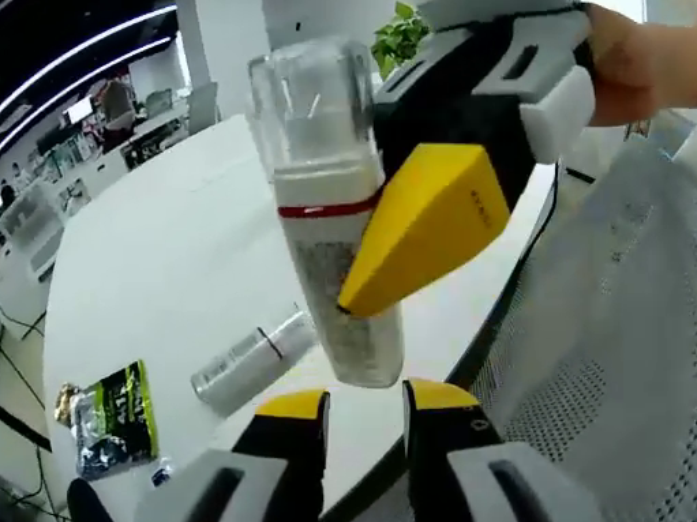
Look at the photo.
Of the round white table located at (x=157, y=265) and the point at (x=393, y=453), the shallower in depth is the point at (x=393, y=453).
Of the point at (x=465, y=130) and the point at (x=483, y=352), the shallower in depth is the point at (x=465, y=130).
Of the point at (x=329, y=8) and the point at (x=258, y=164), the shallower in depth is the point at (x=258, y=164).
Of the point at (x=318, y=157) and the point at (x=257, y=171), the shallower in depth is the point at (x=318, y=157).
The distance separating the round white table located at (x=157, y=265) and the point at (x=483, y=352) is roughly 17.4 in.
